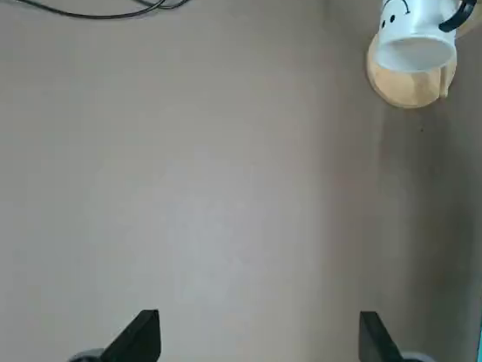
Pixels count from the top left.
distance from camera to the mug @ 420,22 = 37cm.
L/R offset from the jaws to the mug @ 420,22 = Right by 16cm.
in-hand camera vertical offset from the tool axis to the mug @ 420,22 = Up by 22cm.
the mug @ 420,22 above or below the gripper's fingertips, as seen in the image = Above.
